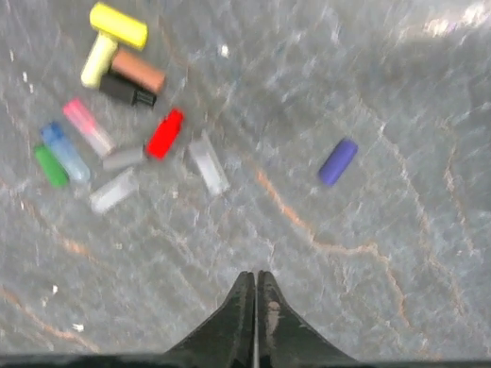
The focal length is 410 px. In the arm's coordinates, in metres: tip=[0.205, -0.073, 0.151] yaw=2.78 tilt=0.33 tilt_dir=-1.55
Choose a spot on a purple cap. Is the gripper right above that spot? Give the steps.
Purple cap: pixel (345, 150)
Going straight down, the gripper lands at: (284, 139)
Error right in the image ≈ 0.039 m
Error up in the image ≈ -0.004 m
Image right, in the arm's axes = (cos(yaw), sin(yaw)) = (cos(2.78), sin(2.78)) = (-0.935, 0.354)
Image up, in the arm's axes = (-sin(yaw), cos(yaw)) = (-0.354, -0.935)
Move = error right * image right + error up * image up = 0.039 * (-0.935, 0.354) + (-0.004) * (-0.354, -0.935) = (-0.035, 0.018) m
New position = tip + move = (0.205, -0.073) + (-0.035, 0.018) = (0.170, -0.055) m
Distance to move = sqrt((-0.035)^2 + 0.018^2) = 0.039 m
Lined up (within 0.02 m)? 0.039 >= 0.02, so no
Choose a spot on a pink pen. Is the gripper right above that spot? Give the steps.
Pink pen: pixel (80, 118)
Going straight down, the gripper lands at: (284, 139)
Error right in the image ≈ -0.133 m
Error up in the image ≈ 0.014 m
Image right, in the arm's axes = (cos(yaw), sin(yaw)) = (cos(2.78), sin(2.78)) = (-0.935, 0.354)
Image up, in the arm's axes = (-sin(yaw), cos(yaw)) = (-0.354, -0.935)
Move = error right * image right + error up * image up = -0.133 * (-0.935, 0.354) + 0.014 * (-0.354, -0.935) = (0.119, -0.060) m
New position = tip + move = (0.205, -0.073) + (0.119, -0.060) = (0.324, -0.133) m
Distance to move = sqrt(0.119^2 + (-0.060)^2) = 0.133 m
Lined up (within 0.02 m)? 0.133 >= 0.02, so no
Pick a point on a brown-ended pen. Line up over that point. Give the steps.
Brown-ended pen: pixel (128, 65)
Going straight down, the gripper lands at: (284, 139)
Error right in the image ≈ -0.094 m
Error up in the image ≈ 0.047 m
Image right, in the arm's axes = (cos(yaw), sin(yaw)) = (cos(2.78), sin(2.78)) = (-0.935, 0.354)
Image up, in the arm's axes = (-sin(yaw), cos(yaw)) = (-0.354, -0.935)
Move = error right * image right + error up * image up = -0.094 * (-0.935, 0.354) + 0.047 * (-0.354, -0.935) = (0.071, -0.077) m
New position = tip + move = (0.205, -0.073) + (0.071, -0.077) = (0.276, -0.150) m
Distance to move = sqrt(0.071^2 + (-0.077)^2) = 0.105 m
Lined up already (within 0.02 m)? 0.105 >= 0.02, so no
